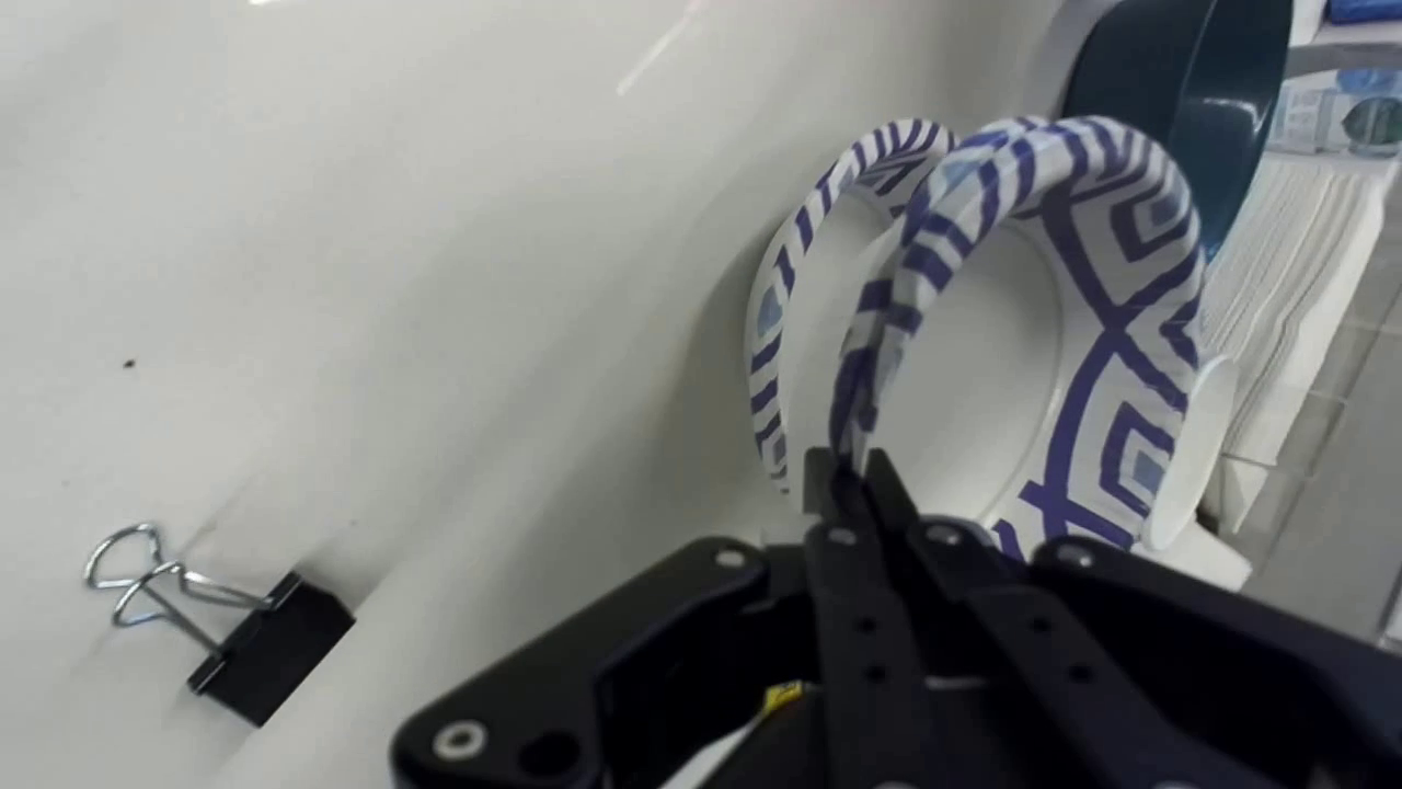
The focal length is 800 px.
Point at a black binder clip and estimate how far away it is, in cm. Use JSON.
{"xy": [255, 666], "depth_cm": 19.6}
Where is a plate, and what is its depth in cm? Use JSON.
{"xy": [1030, 450], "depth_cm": 24.5}
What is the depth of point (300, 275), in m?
0.19
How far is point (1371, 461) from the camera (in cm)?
54.6
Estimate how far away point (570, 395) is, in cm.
25.4
